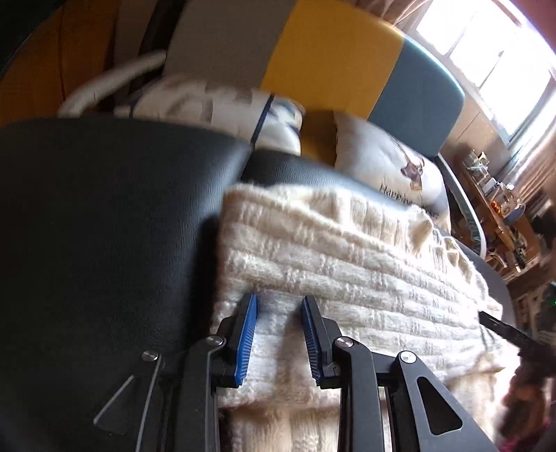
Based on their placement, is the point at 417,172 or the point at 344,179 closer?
the point at 344,179

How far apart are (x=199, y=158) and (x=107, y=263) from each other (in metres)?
0.133

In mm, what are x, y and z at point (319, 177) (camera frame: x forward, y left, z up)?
(220, -45, 69)

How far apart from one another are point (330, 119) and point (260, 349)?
2.402 feet

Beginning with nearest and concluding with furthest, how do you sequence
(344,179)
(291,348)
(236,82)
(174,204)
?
(291,348) < (174,204) < (344,179) < (236,82)

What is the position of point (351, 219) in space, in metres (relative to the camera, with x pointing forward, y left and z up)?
(0.169, -0.061, 0.019)

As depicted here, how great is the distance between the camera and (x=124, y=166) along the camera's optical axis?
0.168 m

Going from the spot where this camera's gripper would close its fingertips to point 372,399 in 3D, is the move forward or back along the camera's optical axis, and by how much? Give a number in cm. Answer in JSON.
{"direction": "back", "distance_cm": 8.4}

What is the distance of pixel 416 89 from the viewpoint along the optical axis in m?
0.500

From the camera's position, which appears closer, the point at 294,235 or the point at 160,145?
the point at 294,235

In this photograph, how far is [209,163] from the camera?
19.4cm

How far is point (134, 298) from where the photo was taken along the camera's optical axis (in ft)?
0.393

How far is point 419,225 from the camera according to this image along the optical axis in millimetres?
192

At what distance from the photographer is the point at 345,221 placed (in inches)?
6.37

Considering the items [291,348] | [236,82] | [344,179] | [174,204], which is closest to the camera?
[291,348]

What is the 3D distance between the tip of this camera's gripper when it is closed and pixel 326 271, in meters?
0.038

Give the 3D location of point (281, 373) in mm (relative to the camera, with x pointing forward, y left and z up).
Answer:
(102, -2, -71)

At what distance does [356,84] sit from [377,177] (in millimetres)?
339

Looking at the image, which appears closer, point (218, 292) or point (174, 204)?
point (218, 292)

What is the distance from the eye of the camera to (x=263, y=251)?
5.28 inches

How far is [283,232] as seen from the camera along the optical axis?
140mm

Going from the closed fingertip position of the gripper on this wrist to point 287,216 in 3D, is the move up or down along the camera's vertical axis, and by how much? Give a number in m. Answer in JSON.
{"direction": "up", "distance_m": 0.052}

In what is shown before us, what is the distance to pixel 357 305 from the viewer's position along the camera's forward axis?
136 millimetres

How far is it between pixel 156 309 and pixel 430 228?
261 mm

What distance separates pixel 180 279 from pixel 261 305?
62mm

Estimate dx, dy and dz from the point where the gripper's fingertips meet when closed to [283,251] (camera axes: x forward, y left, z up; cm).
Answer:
(0.7, -0.4, 2.9)

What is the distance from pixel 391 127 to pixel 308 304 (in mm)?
799
